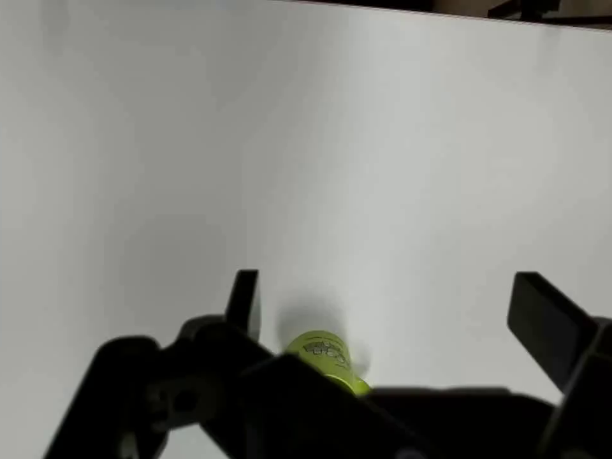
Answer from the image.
The estimated depth of point (410, 210) from the camera is 54.5 cm.
The distance from the camera to point (275, 113) is 50.9 cm.
The estimated depth of point (46, 257) from the camera is 55.3 cm.
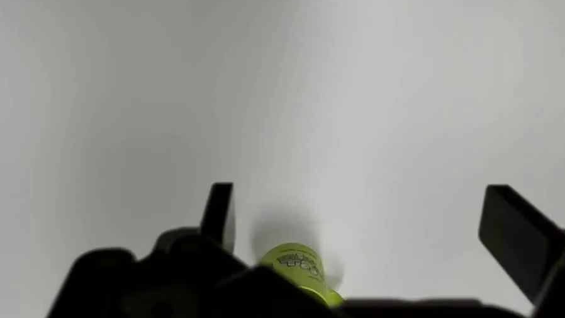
The estimated depth of point (339, 176) from the camera is 56.5 cm.
The distance from the camera to point (178, 22) is 49.9 cm.
The estimated depth of point (11, 170) from the camera is 55.1 cm.
